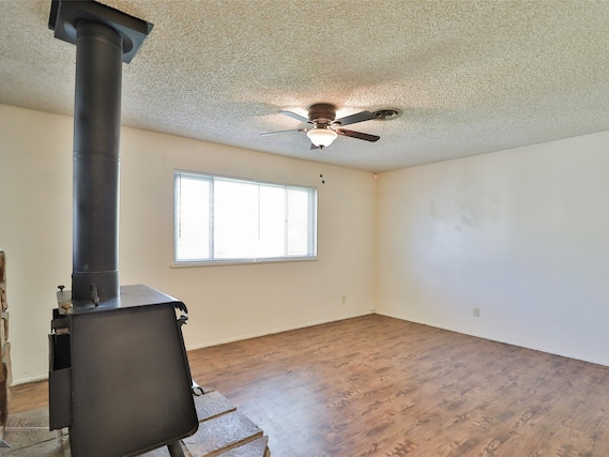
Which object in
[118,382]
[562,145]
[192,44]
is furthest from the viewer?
[562,145]

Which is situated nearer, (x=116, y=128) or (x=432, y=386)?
(x=116, y=128)

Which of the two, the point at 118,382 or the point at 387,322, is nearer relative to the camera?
the point at 118,382

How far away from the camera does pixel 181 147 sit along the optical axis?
379 cm

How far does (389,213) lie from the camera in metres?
5.73

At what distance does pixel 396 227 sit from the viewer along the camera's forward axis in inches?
221

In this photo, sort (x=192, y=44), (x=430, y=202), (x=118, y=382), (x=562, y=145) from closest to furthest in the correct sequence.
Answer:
(x=118, y=382) → (x=192, y=44) → (x=562, y=145) → (x=430, y=202)

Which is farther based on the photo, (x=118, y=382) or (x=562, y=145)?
(x=562, y=145)

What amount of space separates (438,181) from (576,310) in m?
2.31

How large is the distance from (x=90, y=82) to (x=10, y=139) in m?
1.97

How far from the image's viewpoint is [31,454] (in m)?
1.67

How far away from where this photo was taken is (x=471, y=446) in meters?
2.14

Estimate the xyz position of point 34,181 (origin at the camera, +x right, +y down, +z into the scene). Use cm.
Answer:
(-242, -42, 299)

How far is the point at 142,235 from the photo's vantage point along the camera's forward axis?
355cm

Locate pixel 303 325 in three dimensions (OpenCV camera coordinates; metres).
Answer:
(-0.01, 1.41, 4.84)

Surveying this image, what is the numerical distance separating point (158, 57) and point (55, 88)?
1094mm

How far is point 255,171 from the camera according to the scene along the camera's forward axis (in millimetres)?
4392

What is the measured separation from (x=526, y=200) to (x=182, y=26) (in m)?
4.18

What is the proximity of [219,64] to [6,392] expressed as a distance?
232 cm

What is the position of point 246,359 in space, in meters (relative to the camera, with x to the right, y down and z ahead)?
(-0.62, 1.40, 3.58)

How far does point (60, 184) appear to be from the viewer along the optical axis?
3107 millimetres

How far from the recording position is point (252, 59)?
6.97ft

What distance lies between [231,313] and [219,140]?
2097mm
